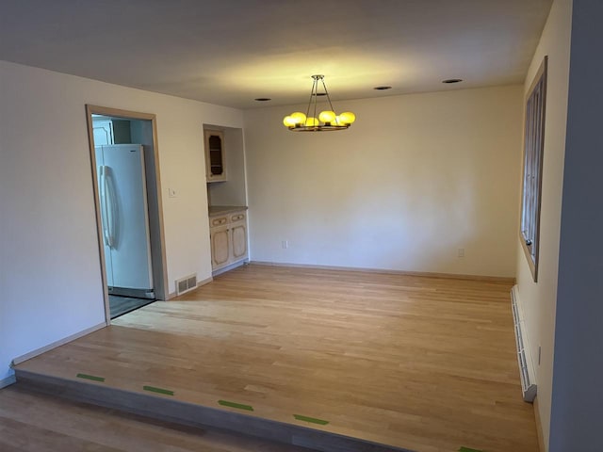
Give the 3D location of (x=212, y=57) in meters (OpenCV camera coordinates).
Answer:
(-0.67, -1.27, 3.26)

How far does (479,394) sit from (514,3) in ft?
7.60

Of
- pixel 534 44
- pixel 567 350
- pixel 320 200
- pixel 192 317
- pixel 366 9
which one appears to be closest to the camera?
pixel 567 350

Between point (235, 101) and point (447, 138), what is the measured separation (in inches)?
106

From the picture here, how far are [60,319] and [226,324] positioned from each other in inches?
56.3

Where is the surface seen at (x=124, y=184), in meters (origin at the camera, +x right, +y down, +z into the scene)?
(-1.99, -0.47, 4.86)

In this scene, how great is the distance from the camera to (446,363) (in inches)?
126

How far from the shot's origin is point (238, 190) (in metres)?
6.59

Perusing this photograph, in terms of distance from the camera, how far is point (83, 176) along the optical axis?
388 centimetres

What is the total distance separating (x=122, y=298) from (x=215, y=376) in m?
2.48

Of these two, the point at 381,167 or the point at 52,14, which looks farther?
the point at 381,167

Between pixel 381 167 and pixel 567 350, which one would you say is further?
pixel 381 167

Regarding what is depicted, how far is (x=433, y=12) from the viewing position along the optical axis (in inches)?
94.8

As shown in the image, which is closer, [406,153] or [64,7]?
[64,7]

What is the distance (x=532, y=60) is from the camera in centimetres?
361

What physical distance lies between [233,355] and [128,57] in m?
2.41

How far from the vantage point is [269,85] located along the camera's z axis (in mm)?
4438

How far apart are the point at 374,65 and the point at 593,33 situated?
208 centimetres

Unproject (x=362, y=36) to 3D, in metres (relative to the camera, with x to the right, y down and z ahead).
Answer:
(0.39, -1.23, 2.80)

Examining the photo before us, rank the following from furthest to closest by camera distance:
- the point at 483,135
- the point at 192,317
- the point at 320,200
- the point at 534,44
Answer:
the point at 320,200, the point at 483,135, the point at 192,317, the point at 534,44

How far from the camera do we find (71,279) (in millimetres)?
3814

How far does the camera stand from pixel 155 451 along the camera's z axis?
2.50 m

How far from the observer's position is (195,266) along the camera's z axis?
5434 mm
